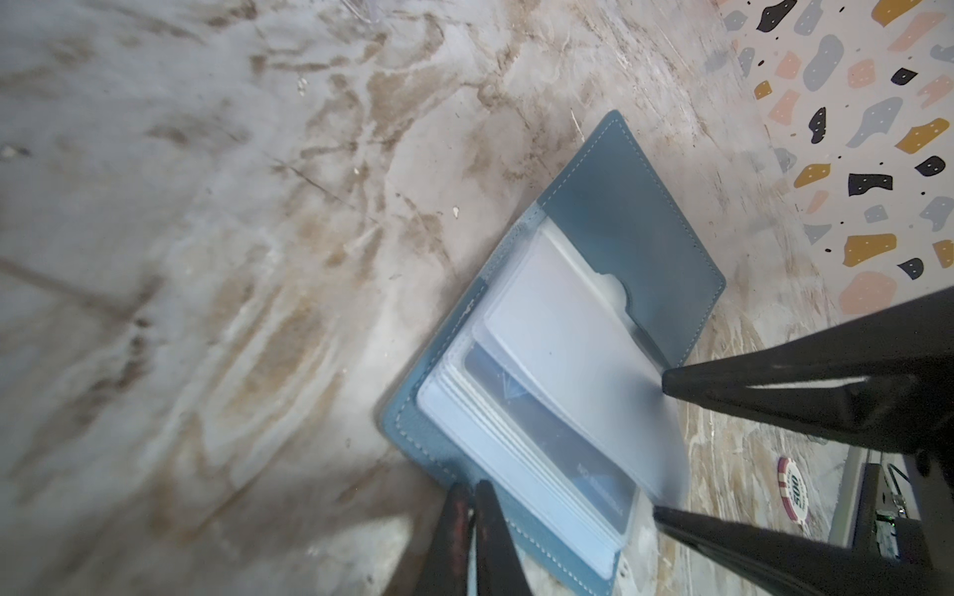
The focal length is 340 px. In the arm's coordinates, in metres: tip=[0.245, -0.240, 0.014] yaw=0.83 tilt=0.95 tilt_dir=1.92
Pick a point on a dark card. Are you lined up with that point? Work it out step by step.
Dark card: pixel (547, 443)
Going straight down, the gripper lands at: (456, 504)
Error right in the image ≈ 0.026 m
Error up in the image ≈ 0.016 m
Image right, in the arm's axes = (cos(yaw), sin(yaw)) = (cos(0.83), sin(0.83)) = (0.675, 0.738)
Image up, in the arm's axes = (-sin(yaw), cos(yaw)) = (-0.738, 0.675)
Move = error right × image right + error up × image up = 0.026 × (0.675, 0.738) + 0.016 × (-0.738, 0.675) = (0.006, 0.030) m
Target = tip + move = (0.245, -0.240) + (0.006, 0.030) = (0.251, -0.210) m
Length of the move = √(0.006² + 0.030²) = 0.031 m
Lined up (within 0.02 m)? 0.031 ≥ 0.02, so no
